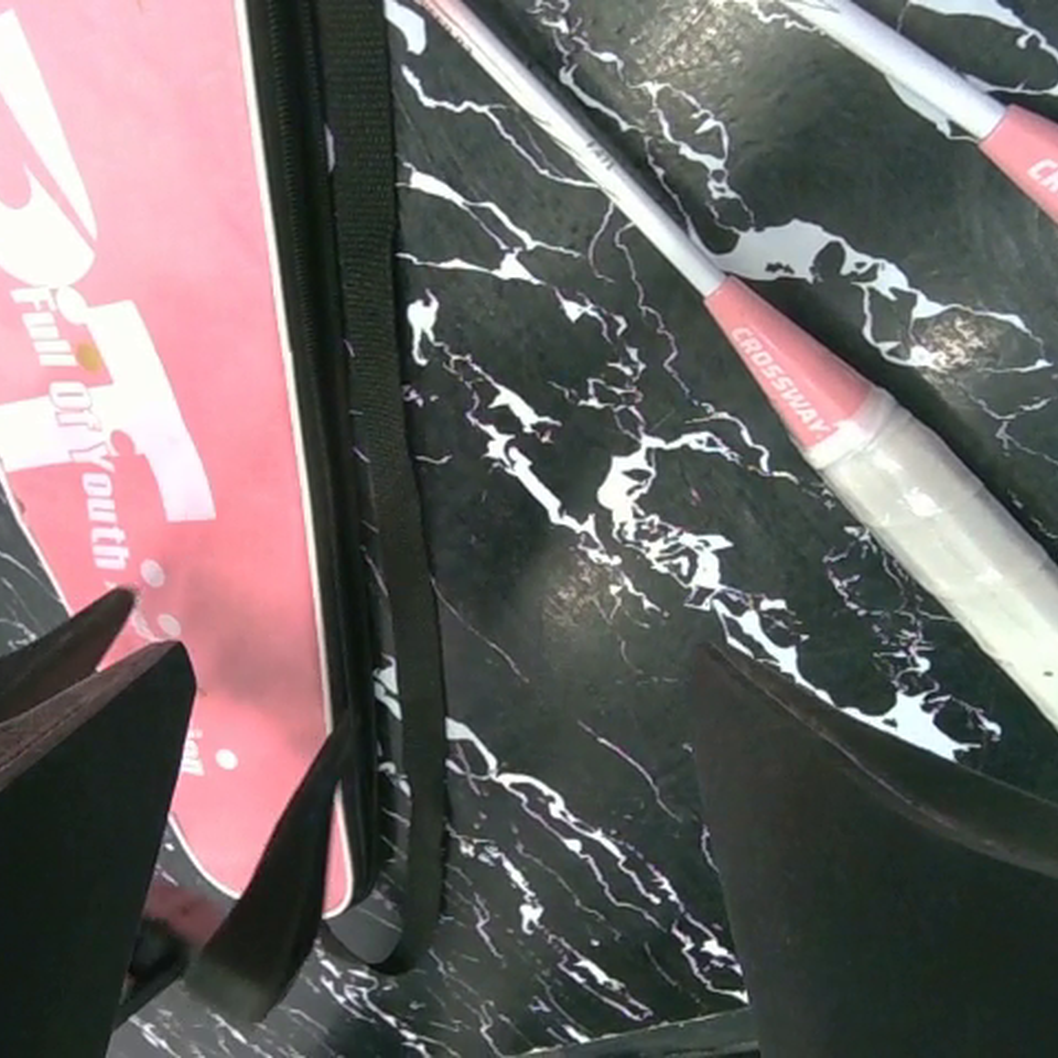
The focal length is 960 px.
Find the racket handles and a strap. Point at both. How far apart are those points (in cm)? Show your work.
Racket handles: pixel (1010, 618), depth ≈ 23.0 cm
Strap: pixel (382, 441), depth ≈ 31.4 cm
Offset across the image ≈ 16.6 cm
Depth offset = 31.4 − 23.0 = 8.4 cm
Distance = √(offset across the image² + depth offset²) = √(16.6² + 8.4²) = 18.6 cm
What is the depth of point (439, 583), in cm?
33.9
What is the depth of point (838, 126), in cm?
21.4
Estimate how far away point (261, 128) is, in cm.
26.1
